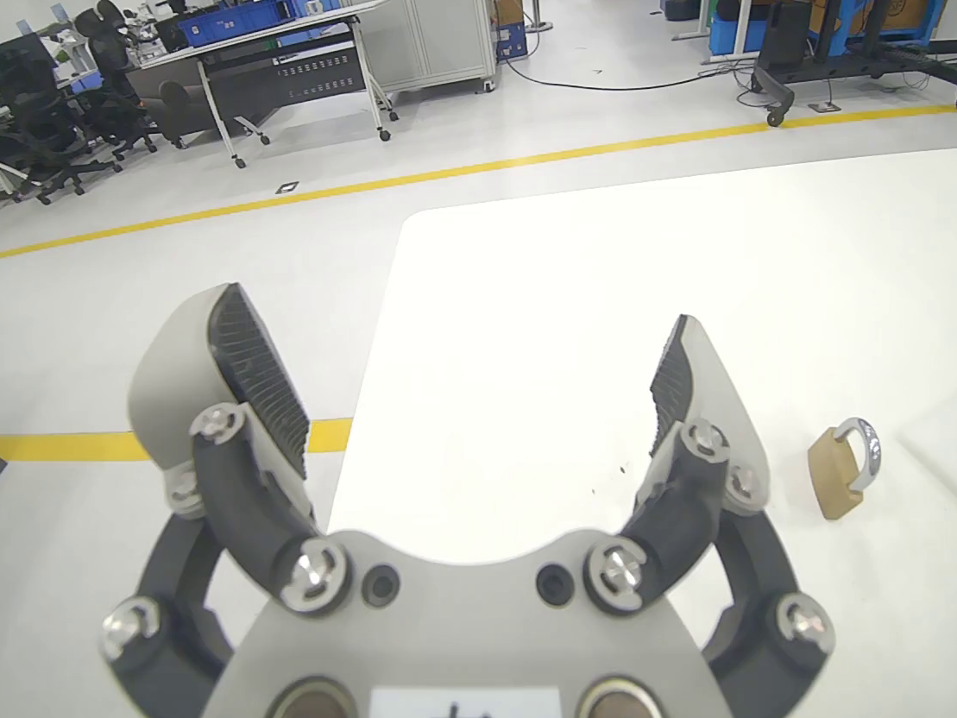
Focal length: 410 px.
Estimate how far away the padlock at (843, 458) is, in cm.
22.0
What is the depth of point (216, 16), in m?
2.318
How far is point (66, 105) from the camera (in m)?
3.095
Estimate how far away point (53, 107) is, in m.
2.958
